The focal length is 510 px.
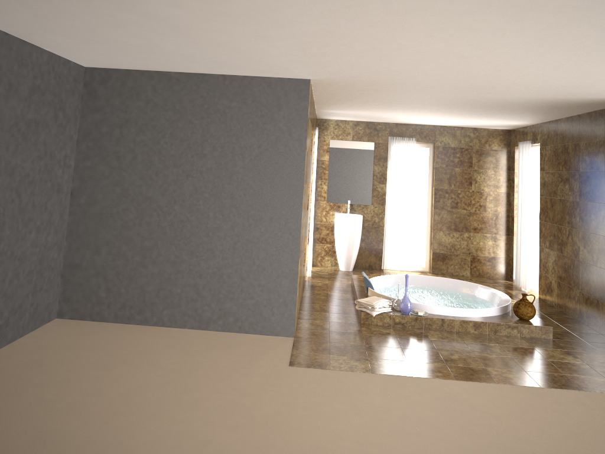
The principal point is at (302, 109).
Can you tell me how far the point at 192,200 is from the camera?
5060mm

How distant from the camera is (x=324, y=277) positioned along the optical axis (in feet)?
25.3

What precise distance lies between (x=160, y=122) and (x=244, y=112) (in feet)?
2.80

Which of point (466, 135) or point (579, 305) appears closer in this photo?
point (579, 305)

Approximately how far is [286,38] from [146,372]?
8.89 ft

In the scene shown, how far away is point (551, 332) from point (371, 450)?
10.7ft

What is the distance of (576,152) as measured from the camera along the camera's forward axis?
6.41m

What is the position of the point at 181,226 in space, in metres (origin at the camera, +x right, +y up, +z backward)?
(-1.19, -1.16, -5.03)

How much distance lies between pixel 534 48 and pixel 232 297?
3.48m

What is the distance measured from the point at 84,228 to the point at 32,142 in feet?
3.71

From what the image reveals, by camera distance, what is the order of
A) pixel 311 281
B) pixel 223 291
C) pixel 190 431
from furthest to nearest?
pixel 311 281 → pixel 223 291 → pixel 190 431

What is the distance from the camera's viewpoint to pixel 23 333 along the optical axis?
4.44 meters

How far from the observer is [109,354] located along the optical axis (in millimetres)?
4158

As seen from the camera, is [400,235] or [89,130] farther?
[400,235]

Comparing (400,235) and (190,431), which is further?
(400,235)

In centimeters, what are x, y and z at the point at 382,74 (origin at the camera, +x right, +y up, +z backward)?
(73, 32, -467)

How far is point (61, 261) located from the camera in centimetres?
501

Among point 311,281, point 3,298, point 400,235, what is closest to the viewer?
point 3,298

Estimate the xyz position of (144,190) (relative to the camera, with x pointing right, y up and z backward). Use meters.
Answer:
(-1.58, -0.81, -5.09)

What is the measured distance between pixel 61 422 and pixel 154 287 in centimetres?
193

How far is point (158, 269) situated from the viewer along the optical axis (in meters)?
4.99

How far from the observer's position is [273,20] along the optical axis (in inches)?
126

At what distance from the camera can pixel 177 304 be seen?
4945mm
